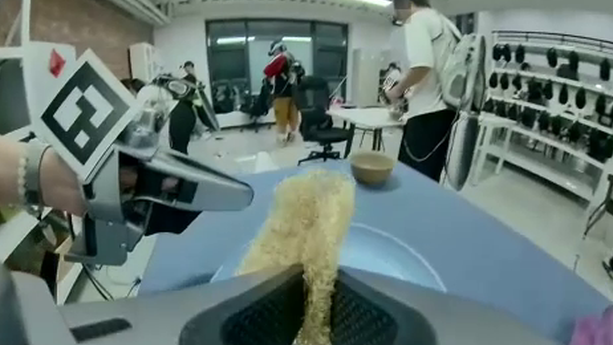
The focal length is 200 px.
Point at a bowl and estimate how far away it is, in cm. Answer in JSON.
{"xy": [365, 174], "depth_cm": 43.5}
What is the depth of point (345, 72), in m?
4.642
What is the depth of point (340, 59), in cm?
449.4
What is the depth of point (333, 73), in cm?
459.0
